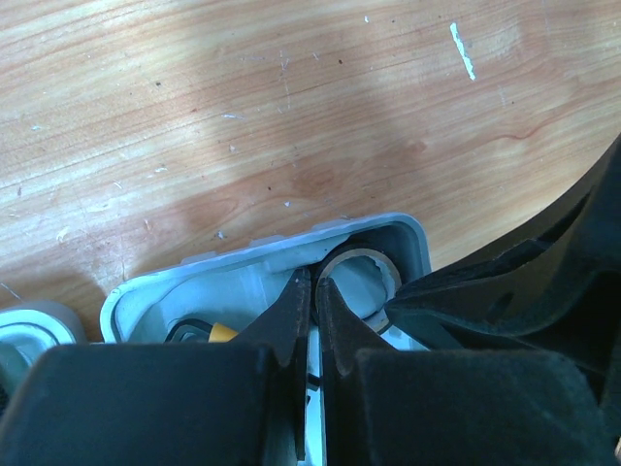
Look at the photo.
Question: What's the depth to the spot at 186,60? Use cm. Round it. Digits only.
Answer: 14

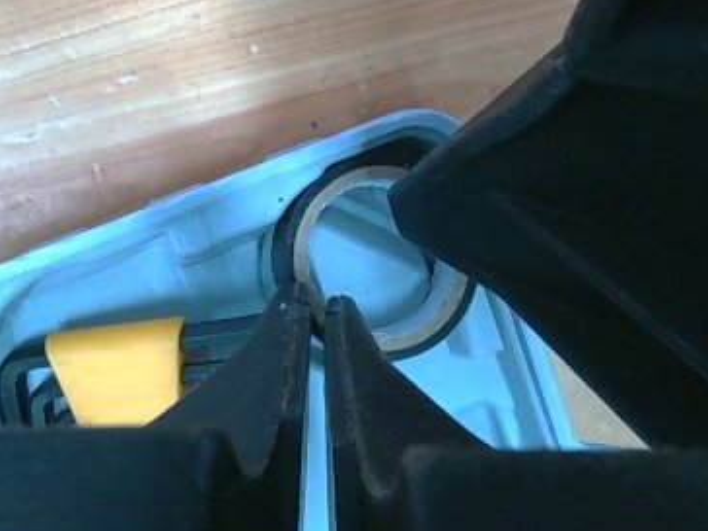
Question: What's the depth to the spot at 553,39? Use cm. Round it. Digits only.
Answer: 17

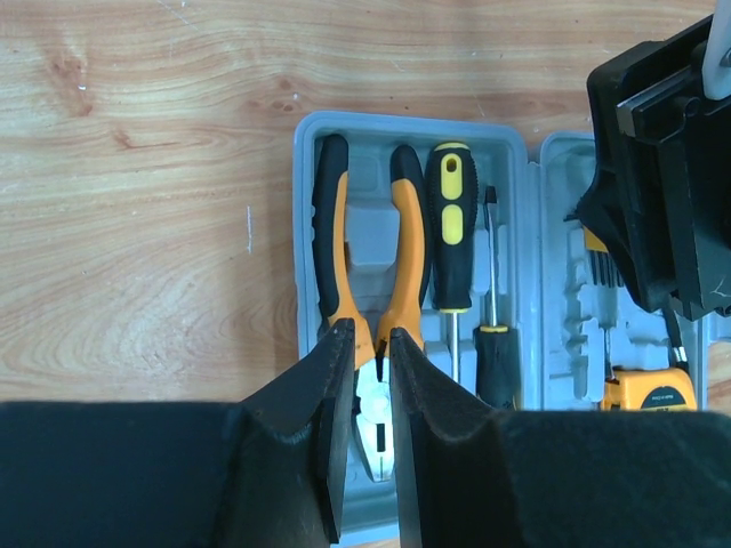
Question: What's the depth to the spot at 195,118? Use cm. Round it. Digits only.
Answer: 20

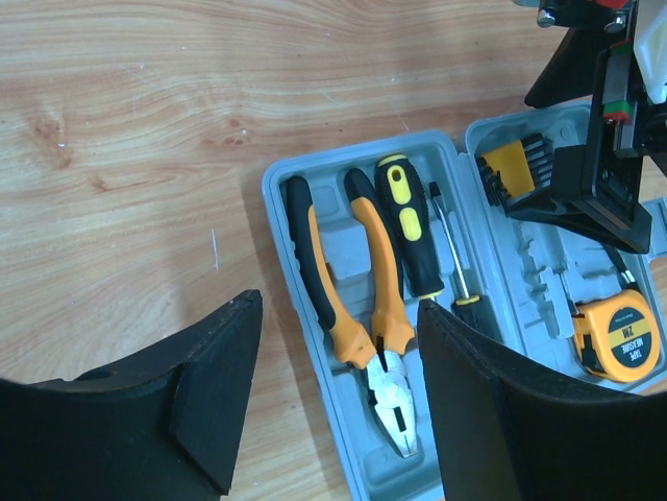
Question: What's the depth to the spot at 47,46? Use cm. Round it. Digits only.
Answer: 21

